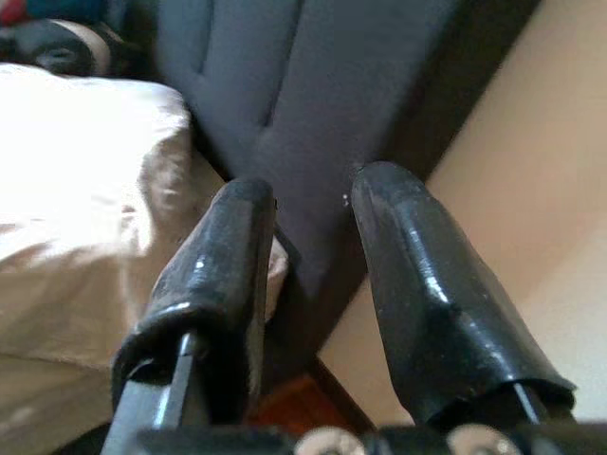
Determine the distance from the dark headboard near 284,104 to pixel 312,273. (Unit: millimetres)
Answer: Around 272mm
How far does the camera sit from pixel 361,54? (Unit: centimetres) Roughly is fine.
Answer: Around 46cm
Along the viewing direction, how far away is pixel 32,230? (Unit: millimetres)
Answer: Around 413mm
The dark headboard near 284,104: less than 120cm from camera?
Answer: Yes
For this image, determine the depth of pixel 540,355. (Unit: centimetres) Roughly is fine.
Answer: Around 6cm
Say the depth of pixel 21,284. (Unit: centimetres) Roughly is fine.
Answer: Around 41cm
